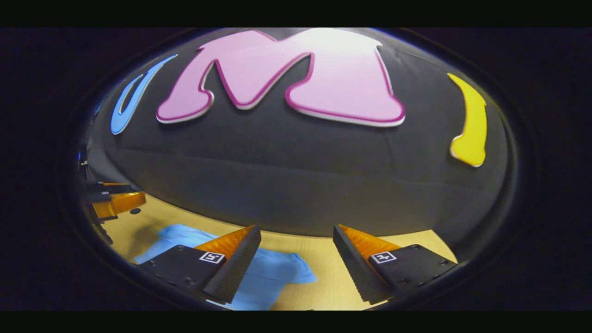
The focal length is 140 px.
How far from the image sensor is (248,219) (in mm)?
298

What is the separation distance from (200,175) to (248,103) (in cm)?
18.1

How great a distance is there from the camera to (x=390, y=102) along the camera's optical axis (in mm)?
119

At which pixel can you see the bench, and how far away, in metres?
[323,259], 0.256 metres

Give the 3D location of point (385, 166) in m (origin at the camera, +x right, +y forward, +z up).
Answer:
(0.133, 0.177, 0.019)

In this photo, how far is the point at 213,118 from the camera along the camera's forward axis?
0.156 m

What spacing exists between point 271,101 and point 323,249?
0.344m

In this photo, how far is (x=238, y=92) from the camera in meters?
0.133

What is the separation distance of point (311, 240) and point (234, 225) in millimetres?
215

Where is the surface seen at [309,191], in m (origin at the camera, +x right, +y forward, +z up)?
(0.020, 0.220, -0.024)

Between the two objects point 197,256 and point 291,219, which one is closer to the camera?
point 197,256

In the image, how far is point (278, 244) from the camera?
0.981 feet

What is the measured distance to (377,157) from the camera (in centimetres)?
17.1

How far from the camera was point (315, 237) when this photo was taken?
1.069 ft

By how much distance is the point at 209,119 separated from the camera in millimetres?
157

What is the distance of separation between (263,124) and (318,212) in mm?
193

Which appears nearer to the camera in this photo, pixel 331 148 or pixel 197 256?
pixel 197 256

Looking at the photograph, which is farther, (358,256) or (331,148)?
(331,148)
